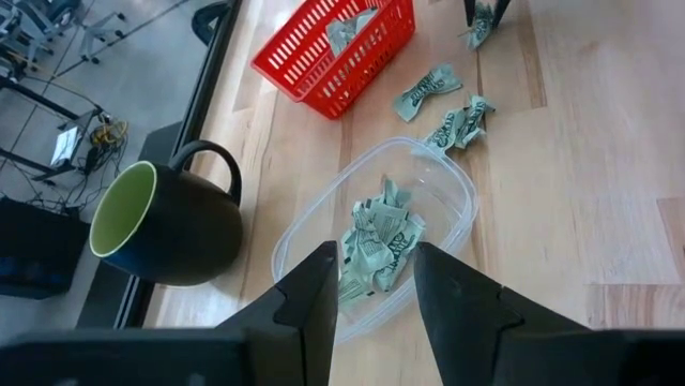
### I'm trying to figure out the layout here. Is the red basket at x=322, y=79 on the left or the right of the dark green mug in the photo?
right

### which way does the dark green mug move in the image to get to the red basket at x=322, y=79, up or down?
up

